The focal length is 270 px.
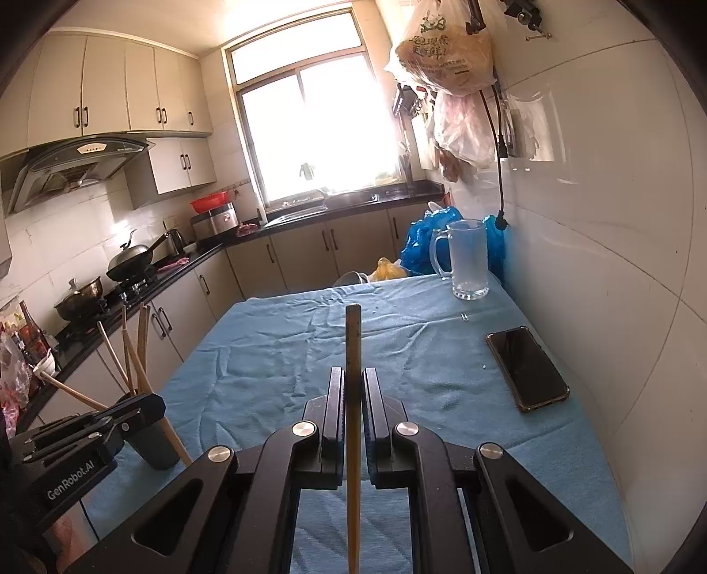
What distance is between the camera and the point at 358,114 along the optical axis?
171.1 centimetres

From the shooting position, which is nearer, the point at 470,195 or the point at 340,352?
the point at 340,352

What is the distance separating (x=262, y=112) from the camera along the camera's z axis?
176.6 centimetres

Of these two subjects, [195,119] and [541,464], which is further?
[195,119]

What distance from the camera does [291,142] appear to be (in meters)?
1.88

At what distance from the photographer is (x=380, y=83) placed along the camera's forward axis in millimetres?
1498

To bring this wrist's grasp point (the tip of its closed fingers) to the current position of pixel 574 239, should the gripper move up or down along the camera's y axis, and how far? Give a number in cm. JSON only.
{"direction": "up", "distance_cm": 15.4}

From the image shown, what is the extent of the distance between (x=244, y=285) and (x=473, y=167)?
1589 mm

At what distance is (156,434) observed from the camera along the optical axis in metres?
0.27

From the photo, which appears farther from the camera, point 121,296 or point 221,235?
point 221,235

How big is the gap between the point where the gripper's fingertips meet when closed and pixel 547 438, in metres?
0.27

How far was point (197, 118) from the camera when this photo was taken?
1.53 metres

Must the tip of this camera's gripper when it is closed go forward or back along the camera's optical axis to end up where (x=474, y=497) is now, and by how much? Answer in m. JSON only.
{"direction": "back", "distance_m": 0.072}

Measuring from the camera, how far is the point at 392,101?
1.56 metres

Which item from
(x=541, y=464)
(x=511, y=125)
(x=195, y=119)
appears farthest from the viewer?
(x=195, y=119)

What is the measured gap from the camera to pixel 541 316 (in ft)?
1.73

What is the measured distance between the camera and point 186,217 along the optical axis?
6.305 ft

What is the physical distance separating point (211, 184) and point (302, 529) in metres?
2.47

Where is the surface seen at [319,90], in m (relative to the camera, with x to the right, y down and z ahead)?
(-0.228, -1.690, 1.642)

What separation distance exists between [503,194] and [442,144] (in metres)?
0.22

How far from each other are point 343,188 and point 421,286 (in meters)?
1.67

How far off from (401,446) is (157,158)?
2017 millimetres

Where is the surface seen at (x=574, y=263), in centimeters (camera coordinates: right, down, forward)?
(41.3, -7.6, 36.2)

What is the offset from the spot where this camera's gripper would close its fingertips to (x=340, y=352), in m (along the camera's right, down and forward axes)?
(-0.014, 0.044, 0.331)

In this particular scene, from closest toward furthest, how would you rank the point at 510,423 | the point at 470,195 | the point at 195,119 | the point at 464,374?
the point at 510,423 → the point at 464,374 → the point at 470,195 → the point at 195,119

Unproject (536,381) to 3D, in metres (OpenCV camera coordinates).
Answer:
(0.248, 0.101, 0.285)

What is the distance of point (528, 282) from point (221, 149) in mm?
2347
